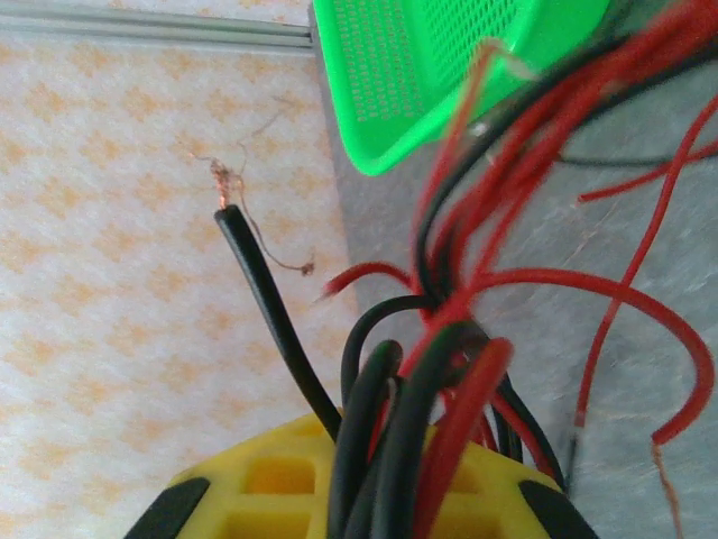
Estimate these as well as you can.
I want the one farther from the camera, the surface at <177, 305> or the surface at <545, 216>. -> The surface at <177, 305>.
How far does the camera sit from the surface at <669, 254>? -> About 259 mm.
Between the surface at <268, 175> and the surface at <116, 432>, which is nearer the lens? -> The surface at <116, 432>.
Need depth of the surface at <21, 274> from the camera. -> About 604 mm.
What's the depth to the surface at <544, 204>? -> About 339 mm.
